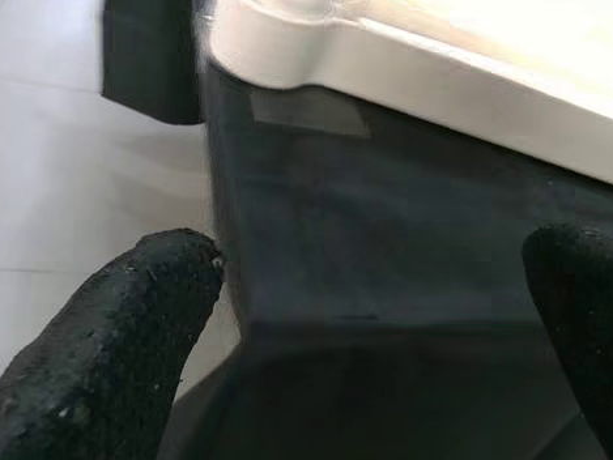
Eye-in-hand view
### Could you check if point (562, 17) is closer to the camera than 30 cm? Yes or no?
No.

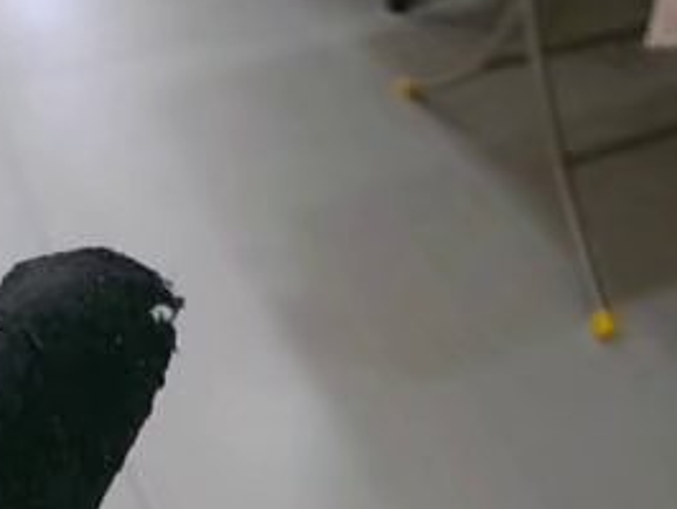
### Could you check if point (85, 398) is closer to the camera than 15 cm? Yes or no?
Yes.

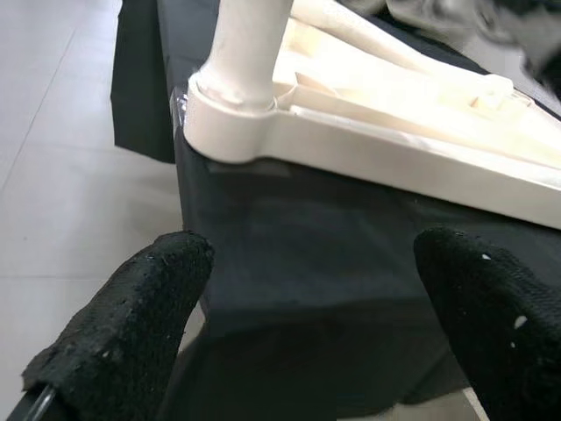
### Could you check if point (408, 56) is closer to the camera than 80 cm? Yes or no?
Yes.

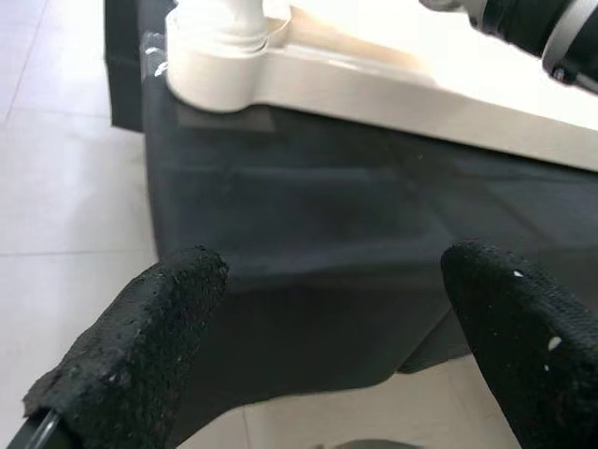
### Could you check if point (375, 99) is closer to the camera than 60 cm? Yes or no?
Yes.

